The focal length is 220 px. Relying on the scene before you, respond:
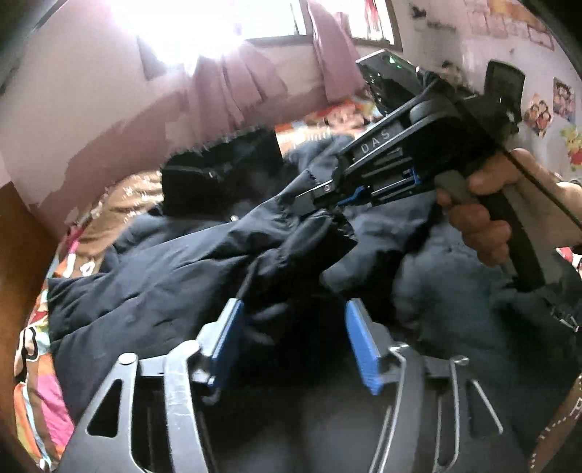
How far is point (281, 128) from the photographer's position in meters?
0.83

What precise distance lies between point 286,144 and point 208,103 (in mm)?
576

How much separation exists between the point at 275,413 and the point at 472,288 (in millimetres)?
171

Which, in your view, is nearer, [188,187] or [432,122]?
[432,122]

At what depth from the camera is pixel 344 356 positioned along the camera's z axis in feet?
0.42

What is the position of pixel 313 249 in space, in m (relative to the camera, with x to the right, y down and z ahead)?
(0.014, 0.003, 0.144)

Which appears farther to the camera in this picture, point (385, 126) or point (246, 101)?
point (246, 101)

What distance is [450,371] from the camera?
5.2cm

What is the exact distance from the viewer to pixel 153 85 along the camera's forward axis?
0.63 metres

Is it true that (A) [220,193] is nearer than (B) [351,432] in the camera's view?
No

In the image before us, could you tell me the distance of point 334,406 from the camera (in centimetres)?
10.2

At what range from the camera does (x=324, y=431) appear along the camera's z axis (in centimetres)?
9.2

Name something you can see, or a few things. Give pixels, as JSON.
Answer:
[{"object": "navy padded jacket", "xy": [153, 269]}, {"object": "bright patterned bedspread", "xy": [39, 393]}]

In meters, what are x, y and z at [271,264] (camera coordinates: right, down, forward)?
(-0.014, 0.013, 0.149)

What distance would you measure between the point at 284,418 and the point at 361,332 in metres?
0.08

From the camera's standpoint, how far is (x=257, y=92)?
81.2cm

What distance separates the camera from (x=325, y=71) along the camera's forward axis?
94.6 centimetres

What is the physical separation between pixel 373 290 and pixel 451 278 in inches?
2.77
